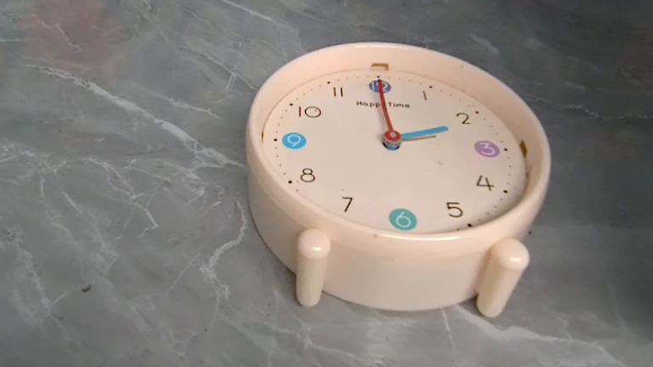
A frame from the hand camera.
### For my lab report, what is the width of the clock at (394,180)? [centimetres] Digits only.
11.4

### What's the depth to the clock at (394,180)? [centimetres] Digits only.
22.8

